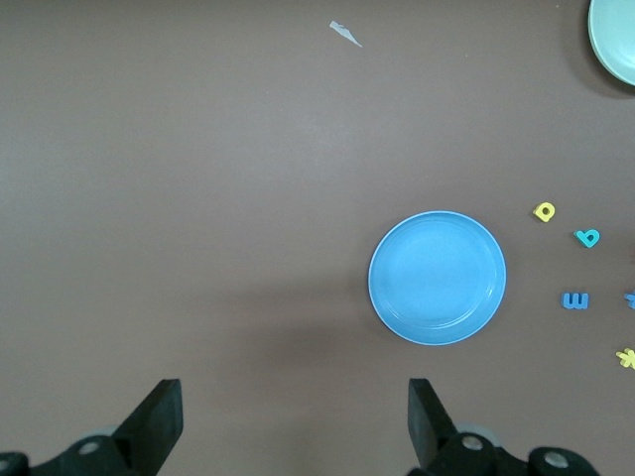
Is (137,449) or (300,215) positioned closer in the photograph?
(137,449)

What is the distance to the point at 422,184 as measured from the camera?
1.829 feet

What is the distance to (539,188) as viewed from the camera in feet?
1.824

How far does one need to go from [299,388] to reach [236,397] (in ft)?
0.325

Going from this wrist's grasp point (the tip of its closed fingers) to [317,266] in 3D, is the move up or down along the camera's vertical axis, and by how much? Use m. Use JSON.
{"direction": "up", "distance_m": 0.027}

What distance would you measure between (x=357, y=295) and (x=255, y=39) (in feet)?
1.294

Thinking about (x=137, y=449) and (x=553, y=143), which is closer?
(x=137, y=449)

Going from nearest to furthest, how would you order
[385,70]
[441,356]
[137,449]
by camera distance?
[137,449]
[385,70]
[441,356]

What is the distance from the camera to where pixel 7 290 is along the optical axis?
0.582 m

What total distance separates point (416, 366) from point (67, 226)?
1.859ft

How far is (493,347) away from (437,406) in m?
0.522

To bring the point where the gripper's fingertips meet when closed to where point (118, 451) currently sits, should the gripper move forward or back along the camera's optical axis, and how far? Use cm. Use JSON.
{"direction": "back", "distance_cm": 6.0}

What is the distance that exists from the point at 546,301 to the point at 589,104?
0.291m

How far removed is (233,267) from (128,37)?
358mm

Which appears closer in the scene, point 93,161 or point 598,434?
point 93,161

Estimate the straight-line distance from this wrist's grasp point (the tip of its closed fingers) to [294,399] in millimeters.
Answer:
470

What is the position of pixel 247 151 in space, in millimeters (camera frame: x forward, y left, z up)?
(554, 105, 131)

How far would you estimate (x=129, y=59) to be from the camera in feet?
1.773

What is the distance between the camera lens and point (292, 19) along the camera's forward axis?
0.532m

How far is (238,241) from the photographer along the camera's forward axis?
0.569 meters

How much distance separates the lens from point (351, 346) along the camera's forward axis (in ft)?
1.923

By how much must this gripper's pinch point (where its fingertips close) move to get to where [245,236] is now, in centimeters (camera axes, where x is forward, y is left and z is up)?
(40.4, 10.0, 7.1)

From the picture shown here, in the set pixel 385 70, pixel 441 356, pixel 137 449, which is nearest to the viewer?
pixel 137 449

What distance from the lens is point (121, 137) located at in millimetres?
553

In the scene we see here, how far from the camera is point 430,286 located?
57.1 cm

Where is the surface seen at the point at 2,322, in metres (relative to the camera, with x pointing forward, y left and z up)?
(0.587, 0.490, -0.124)

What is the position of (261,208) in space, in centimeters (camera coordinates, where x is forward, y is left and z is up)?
(56.3, 8.6, 4.9)
